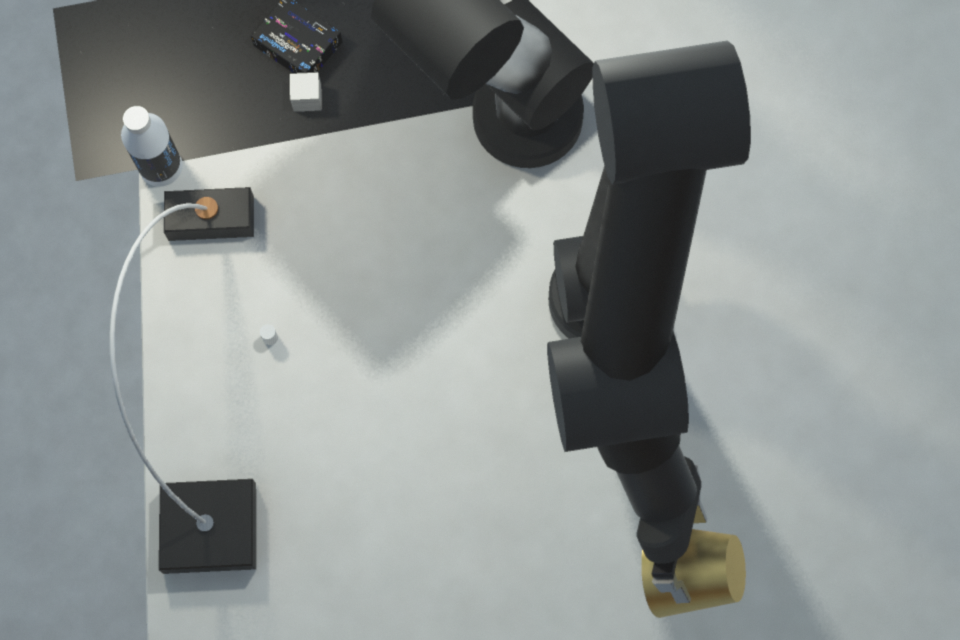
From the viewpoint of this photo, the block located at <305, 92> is 204 cm away.
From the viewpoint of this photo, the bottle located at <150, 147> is 194 cm away.
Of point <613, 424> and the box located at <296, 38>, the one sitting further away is the box located at <296, 38>.
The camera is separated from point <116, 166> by 205 cm.
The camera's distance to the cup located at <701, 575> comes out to 151 cm.
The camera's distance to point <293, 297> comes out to 199 cm.
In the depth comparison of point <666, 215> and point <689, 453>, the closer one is point <666, 215>.
